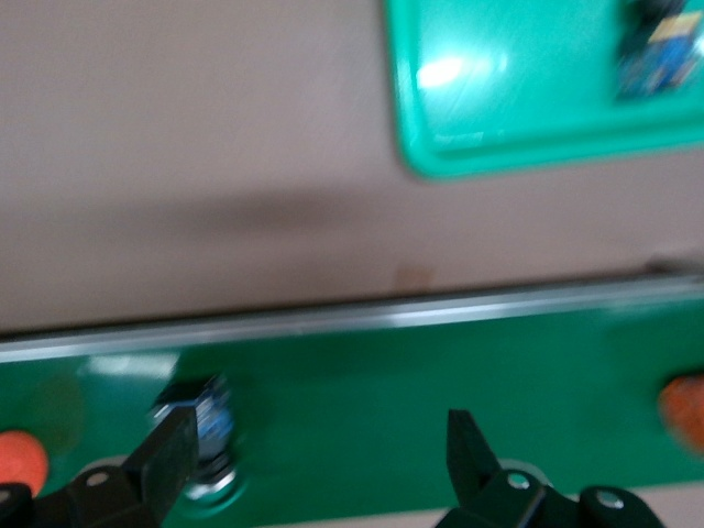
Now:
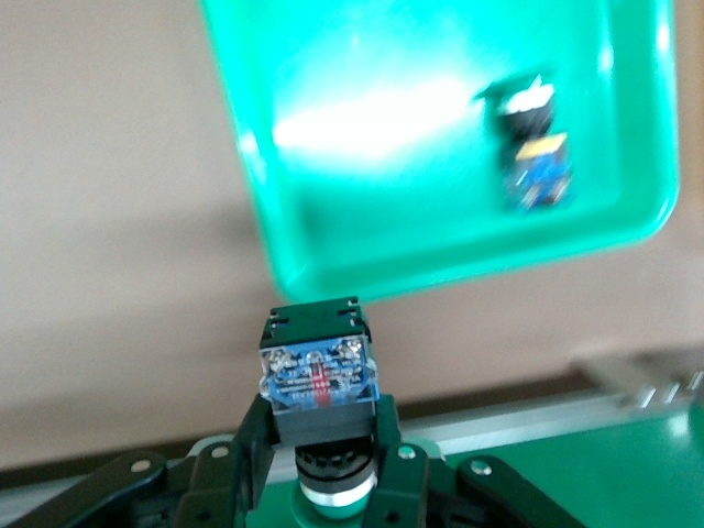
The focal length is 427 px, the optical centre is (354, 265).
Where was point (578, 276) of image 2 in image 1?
[671, 174]
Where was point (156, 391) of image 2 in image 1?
[264, 255]
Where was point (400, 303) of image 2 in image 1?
[506, 185]
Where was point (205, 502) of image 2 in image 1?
on the gripper
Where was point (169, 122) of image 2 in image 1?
out of view
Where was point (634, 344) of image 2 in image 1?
out of view
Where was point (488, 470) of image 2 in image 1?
on the gripper
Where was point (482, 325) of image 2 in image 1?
[577, 214]
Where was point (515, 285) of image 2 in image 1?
[613, 178]
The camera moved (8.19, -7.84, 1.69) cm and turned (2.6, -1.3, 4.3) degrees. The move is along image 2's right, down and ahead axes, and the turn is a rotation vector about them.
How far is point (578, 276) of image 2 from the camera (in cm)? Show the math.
In image 1: (671, 174)
Lens distortion: small
Corrected for the turn = (671, 174) rotated by (-2.6, 1.3, -4.3) degrees = (676, 169)
Shift in y = 169 − 276 = -107 px
Pixels from centre = 169 − 265 = -96 px
Depth = (focal length × move down − pixels from centre × move ahead) / shift = (427 × (-7.84) − (-96) × 1.69) / (-107) = (-3347.68 − (-162.24)) / (-107) = -3185.44 / (-107) = 29.8 cm
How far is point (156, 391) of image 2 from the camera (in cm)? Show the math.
In image 1: (264, 255)
Lens distortion: small
Corrected for the turn = (264, 255) rotated by (-2.6, 1.3, -4.3) degrees = (274, 281)
Shift in x = 274 − 156 = 118 px
Pixels from centre = 274 − 354 = -80 px
Depth = (focal length × move right − pixels from centre × move ahead) / shift = (427 × 8.19 − (-80) × 1.69) / 118 = (3497.13 − (-135.2)) / 118 = 3632.33 / 118 = 30.8 cm
